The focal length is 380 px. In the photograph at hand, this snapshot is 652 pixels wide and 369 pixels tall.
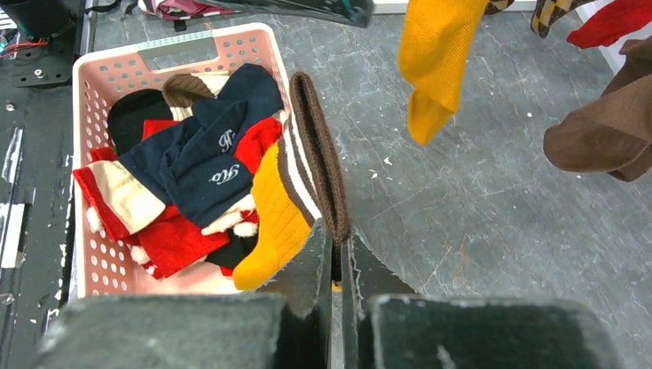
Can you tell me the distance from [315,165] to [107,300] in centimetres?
9.7

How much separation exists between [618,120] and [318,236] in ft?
0.76

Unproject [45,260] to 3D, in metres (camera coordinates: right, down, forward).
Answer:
(-0.288, 0.078, 0.405)

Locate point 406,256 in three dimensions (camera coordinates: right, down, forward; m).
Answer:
(0.087, 0.078, 0.410)

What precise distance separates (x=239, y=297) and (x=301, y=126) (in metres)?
0.10

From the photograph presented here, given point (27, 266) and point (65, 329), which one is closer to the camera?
point (65, 329)

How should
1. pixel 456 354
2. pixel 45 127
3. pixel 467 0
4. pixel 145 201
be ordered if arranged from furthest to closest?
pixel 45 127, pixel 145 201, pixel 467 0, pixel 456 354

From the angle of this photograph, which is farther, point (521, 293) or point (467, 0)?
point (521, 293)

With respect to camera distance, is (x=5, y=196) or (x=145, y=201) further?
(x=5, y=196)

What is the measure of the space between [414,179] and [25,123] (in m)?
0.47

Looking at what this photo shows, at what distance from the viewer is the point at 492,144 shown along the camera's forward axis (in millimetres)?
469

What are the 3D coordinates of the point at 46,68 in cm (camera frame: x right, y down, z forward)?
(-35.2, -14.6, 49.4)

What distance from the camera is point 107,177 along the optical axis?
374 millimetres

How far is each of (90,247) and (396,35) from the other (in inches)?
17.80

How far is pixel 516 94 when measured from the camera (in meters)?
0.50

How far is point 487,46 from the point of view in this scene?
0.54 m

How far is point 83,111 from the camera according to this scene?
1.280 feet

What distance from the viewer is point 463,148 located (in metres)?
0.47

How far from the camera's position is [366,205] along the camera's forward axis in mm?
434

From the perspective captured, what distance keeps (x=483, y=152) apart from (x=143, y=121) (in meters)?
0.40

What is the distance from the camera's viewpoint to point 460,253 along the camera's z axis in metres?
0.41

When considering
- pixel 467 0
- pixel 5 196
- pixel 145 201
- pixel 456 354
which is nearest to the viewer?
pixel 456 354

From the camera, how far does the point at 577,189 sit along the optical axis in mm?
444
